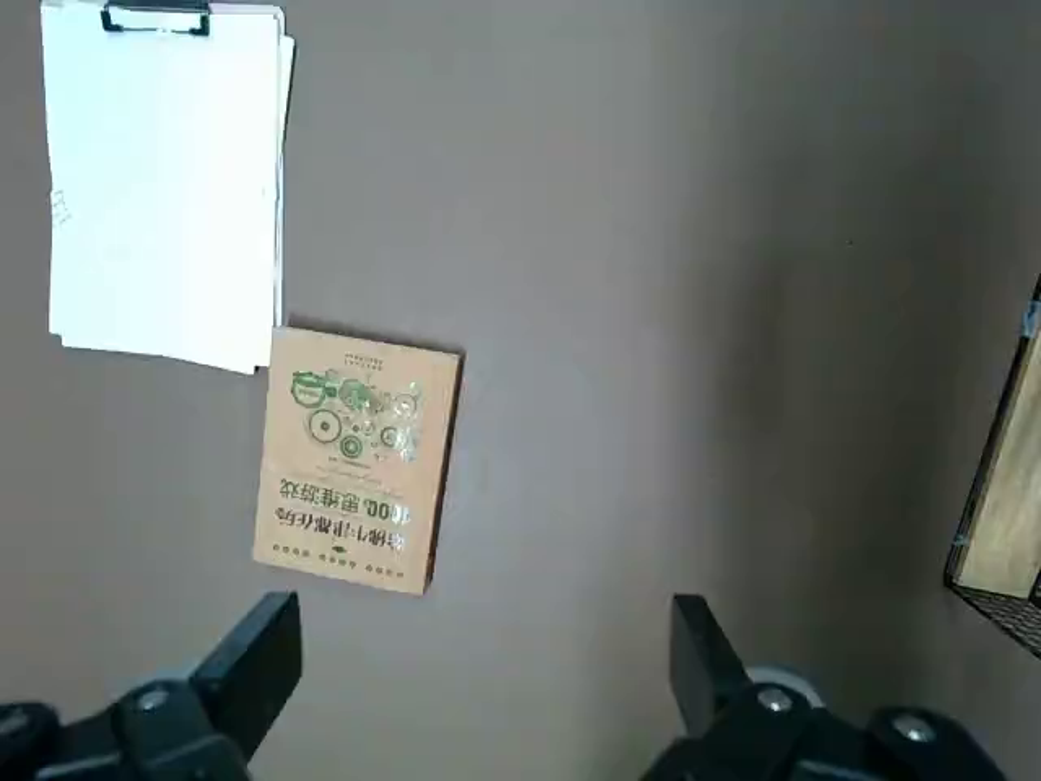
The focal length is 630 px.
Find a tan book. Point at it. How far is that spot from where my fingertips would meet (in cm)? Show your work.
Where the fingertips would meet: at (489, 604), depth ≈ 15.6 cm
Tan book: at (358, 461), depth ≈ 58.1 cm
Forward = object depth - fingertip depth = 58.1 - 15.6 = 42.5 cm
Right of the fingertips ≈ -14.3 cm
Down from the fingertips ≈ 0.6 cm
Straight-line distance = √(forward² + right² + down²) = √(42.5² + (-14.3)² + 0.6²) = 44.8 cm
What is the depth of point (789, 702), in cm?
9.4
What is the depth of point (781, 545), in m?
0.574
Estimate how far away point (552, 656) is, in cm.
61.2
